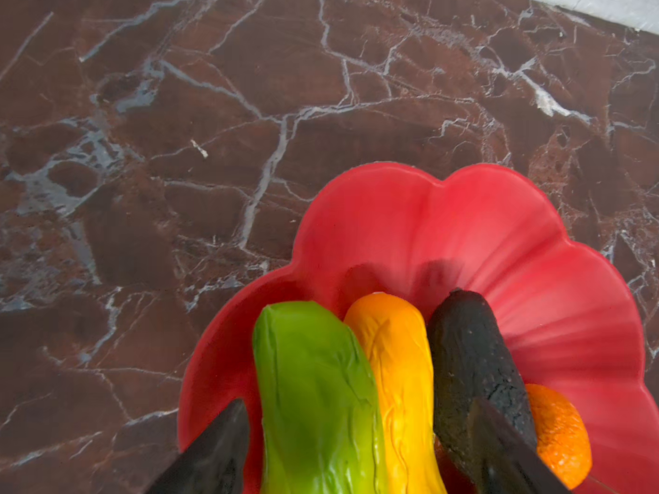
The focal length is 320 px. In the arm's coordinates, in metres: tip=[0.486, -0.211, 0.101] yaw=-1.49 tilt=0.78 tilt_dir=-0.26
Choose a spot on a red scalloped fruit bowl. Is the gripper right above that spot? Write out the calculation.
Red scalloped fruit bowl: at (399, 232)
Where the gripper would land: (335, 402)
Offset right in the picture ≈ 0.044 m
Offset up in the picture ≈ 0.072 m
Picture right, in the arm's axes = (cos(yaw), sin(yaw)) = (cos(-1.49), sin(-1.49)) = (0.081, -0.997)
Picture up, in the arm's axes = (-sin(yaw), cos(yaw)) = (0.997, 0.081)
Move = offset right × picture right + offset up × picture up = 0.044 × (0.081, -0.997) + 0.072 × (0.997, 0.081) = (0.075, -0.038) m
Target = tip + move = (0.486, -0.211) + (0.075, -0.038) = (0.561, -0.249) m
Length of the move = √(0.075² + (-0.038)²) = 0.084 m
Lined up (within 0.02 m)? 0.084 ≥ 0.02, so no
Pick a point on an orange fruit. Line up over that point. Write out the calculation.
Orange fruit: at (563, 440)
Where the gripper would land: (335, 402)
Offset right in the picture ≈ 0.124 m
Offset up in the picture ≈ -0.029 m
Picture right, in the arm's axes = (cos(yaw), sin(yaw)) = (cos(-1.49), sin(-1.49)) = (0.081, -0.997)
Picture up, in the arm's axes = (-sin(yaw), cos(yaw)) = (0.997, 0.081)
Move = offset right × picture right + offset up × picture up = 0.124 × (0.081, -0.997) + (-0.029) × (0.997, 0.081) = (-0.019, -0.126) m
Target = tip + move = (0.486, -0.211) + (-0.019, -0.126) = (0.467, -0.337) m
Length of the move = √((-0.019)² + (-0.126)²) = 0.127 m
Lined up to begin with (within 0.02 m)? 0.127 ≥ 0.02, so no
